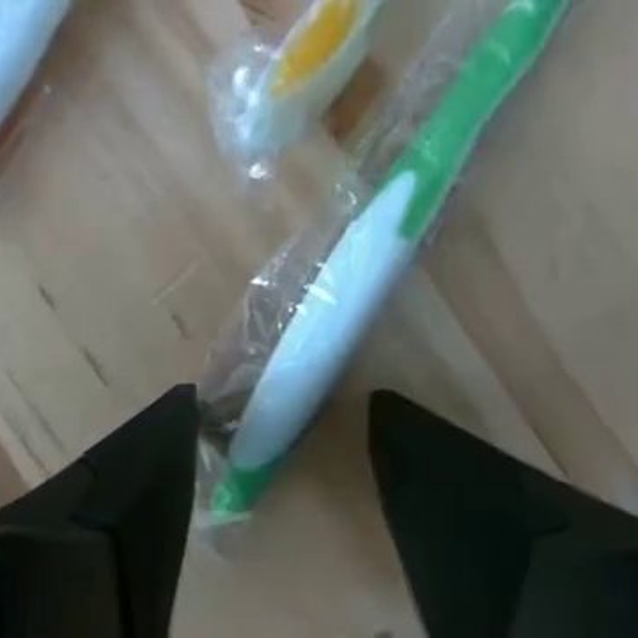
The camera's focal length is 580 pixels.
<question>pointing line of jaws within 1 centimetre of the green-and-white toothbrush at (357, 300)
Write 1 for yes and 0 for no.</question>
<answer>0</answer>
